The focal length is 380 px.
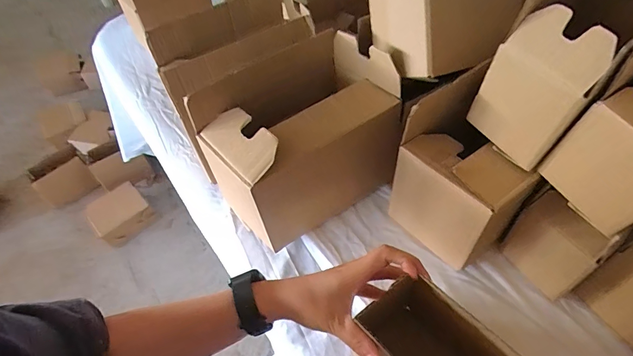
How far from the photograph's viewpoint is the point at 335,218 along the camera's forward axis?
571 mm

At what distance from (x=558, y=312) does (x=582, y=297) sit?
0.122 feet

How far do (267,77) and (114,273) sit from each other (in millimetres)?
1089

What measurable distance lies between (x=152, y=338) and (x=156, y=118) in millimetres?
503

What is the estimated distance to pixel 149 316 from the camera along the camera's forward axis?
362 millimetres

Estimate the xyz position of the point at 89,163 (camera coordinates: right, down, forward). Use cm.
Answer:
(-78.2, -5.0, 129.4)

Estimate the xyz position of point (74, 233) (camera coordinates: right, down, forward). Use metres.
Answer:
(-0.811, 0.186, 1.257)

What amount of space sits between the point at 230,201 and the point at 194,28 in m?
0.274

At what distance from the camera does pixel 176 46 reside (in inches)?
23.60

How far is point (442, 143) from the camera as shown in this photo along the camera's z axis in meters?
0.463

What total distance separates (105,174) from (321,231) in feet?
3.591

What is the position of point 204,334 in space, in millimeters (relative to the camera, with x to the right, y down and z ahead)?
(-110, 154, 372)

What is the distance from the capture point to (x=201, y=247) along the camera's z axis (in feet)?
4.236

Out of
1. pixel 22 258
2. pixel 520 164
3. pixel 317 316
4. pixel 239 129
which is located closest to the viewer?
pixel 317 316

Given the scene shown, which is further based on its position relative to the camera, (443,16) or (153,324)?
(443,16)

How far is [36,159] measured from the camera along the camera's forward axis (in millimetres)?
1506

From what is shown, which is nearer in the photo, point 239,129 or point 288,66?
point 239,129

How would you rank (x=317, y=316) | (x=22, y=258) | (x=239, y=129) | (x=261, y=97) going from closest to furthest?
(x=317, y=316), (x=239, y=129), (x=261, y=97), (x=22, y=258)

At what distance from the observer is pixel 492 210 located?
1.327 ft

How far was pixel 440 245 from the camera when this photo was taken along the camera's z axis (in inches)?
20.37

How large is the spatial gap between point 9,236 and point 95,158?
38.9 centimetres

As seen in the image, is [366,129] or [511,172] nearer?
[511,172]

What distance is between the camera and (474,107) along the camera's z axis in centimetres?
44.8
